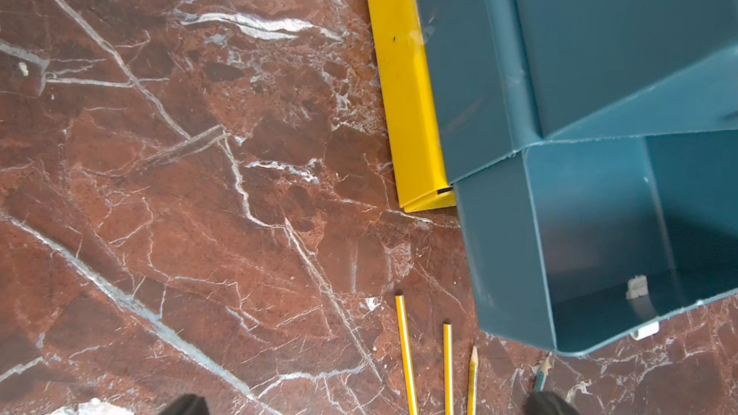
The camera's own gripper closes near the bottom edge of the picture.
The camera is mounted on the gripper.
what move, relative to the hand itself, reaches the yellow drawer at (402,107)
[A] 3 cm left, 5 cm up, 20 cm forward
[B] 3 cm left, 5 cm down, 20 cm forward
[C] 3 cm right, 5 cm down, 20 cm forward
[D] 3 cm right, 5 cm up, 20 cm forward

D

